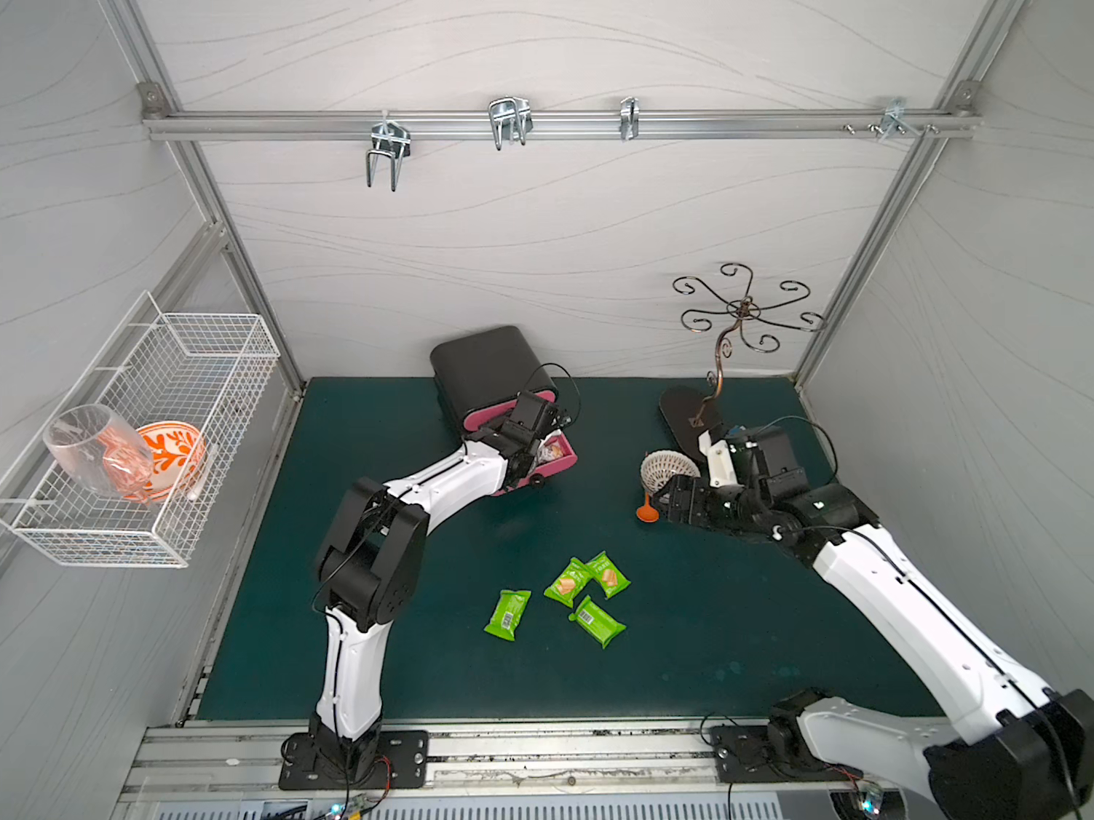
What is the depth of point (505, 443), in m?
0.728
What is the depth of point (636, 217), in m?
0.978
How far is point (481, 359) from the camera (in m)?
1.075
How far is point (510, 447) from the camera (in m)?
0.721
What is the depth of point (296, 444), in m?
1.136
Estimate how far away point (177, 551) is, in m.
0.593
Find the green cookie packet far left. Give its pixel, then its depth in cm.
(511, 606), 87.4 cm
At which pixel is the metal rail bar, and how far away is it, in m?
(845, 125), 0.806 m
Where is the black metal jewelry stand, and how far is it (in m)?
(744, 309), 0.905 m
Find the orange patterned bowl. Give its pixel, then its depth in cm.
(180, 452), 68.5 cm
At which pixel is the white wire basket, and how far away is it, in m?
(162, 411), 0.758 m
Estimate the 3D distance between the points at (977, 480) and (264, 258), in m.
1.269
